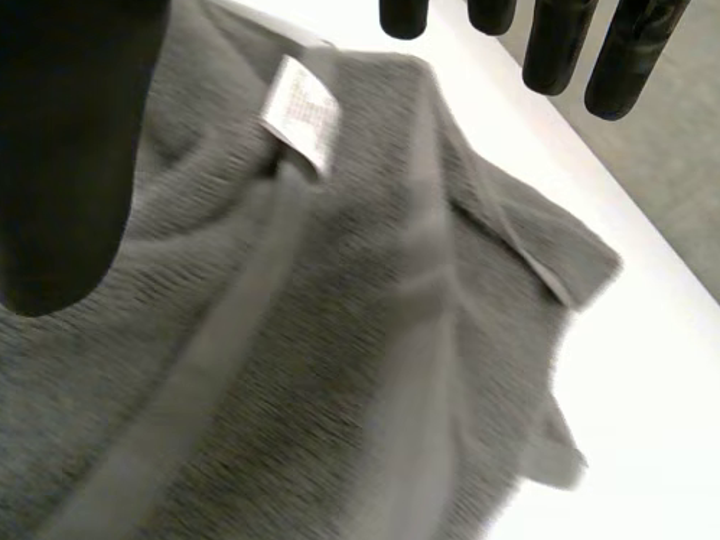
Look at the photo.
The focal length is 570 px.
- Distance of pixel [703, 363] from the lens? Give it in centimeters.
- 50.9 cm.
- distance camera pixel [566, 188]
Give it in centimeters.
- 58.9 cm.
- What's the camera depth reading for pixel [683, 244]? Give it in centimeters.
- 67.4 cm.
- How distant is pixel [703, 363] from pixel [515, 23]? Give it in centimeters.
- 56.6 cm.
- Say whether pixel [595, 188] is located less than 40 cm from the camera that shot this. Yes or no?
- No.
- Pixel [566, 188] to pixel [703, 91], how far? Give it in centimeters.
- 24.2 cm.
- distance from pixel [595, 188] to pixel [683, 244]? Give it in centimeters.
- 13.6 cm.
